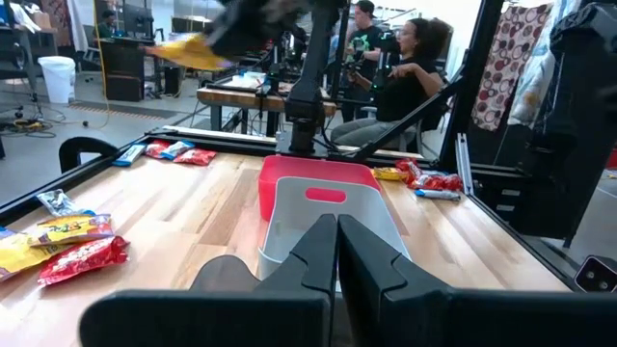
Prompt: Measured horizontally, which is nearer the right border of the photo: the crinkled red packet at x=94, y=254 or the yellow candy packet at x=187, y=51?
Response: The yellow candy packet

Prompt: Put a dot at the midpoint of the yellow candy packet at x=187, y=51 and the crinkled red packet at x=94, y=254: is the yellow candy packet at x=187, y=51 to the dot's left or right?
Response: Right

